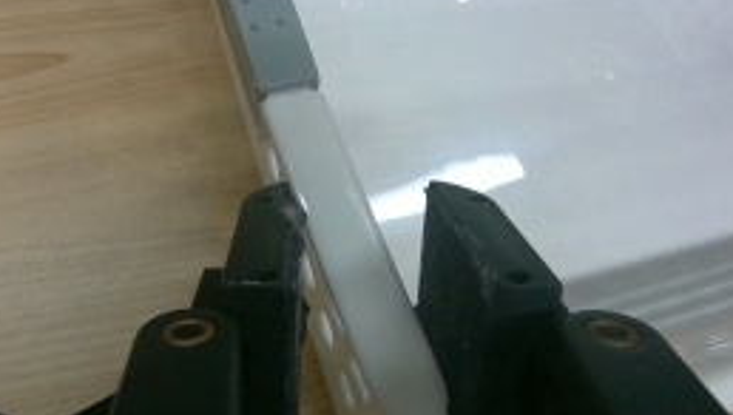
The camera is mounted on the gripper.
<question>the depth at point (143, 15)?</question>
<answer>0.196m</answer>
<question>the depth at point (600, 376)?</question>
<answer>0.066m</answer>
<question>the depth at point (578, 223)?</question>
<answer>0.206m</answer>
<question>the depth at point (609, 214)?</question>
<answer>0.210m</answer>
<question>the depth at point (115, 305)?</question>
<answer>0.155m</answer>
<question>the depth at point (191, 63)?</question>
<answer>0.193m</answer>
